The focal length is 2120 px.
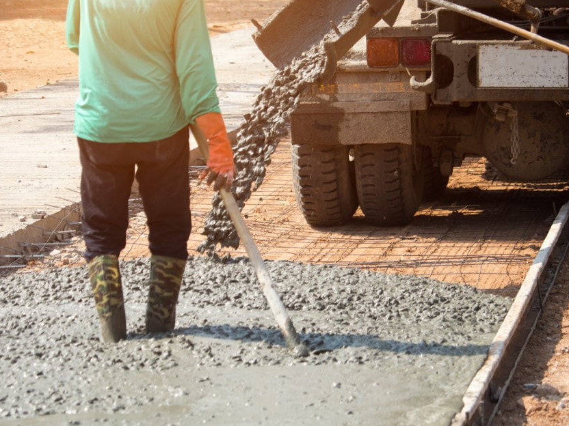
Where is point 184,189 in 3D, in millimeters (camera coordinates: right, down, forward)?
(-420, -100, 8956)

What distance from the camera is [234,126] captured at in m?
19.6

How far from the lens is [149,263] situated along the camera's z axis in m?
11.2

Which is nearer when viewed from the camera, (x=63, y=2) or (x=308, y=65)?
(x=308, y=65)

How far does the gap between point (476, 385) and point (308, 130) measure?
5807 mm

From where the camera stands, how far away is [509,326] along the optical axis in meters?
8.81

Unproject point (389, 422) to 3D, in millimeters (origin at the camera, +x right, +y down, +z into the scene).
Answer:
(349, 697, 7071)

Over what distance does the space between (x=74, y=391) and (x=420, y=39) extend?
569 centimetres

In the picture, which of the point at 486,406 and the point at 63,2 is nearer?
the point at 486,406

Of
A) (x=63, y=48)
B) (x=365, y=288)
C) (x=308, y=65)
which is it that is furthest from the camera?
(x=63, y=48)

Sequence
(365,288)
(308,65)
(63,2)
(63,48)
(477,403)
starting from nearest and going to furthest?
1. (477,403)
2. (365,288)
3. (308,65)
4. (63,48)
5. (63,2)

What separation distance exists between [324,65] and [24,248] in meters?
2.53

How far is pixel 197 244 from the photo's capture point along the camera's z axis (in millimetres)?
13077

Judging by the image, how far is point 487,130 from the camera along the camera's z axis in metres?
13.5

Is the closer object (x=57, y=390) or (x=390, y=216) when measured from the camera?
(x=57, y=390)

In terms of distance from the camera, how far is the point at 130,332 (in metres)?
8.99

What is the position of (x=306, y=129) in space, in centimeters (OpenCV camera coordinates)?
(14, -52, 1327)

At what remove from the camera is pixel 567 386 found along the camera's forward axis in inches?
328

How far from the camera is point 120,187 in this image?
8699mm

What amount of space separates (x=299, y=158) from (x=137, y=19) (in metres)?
5.44

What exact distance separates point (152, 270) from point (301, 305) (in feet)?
3.17

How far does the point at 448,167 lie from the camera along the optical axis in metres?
14.5

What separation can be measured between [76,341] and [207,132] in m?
1.06
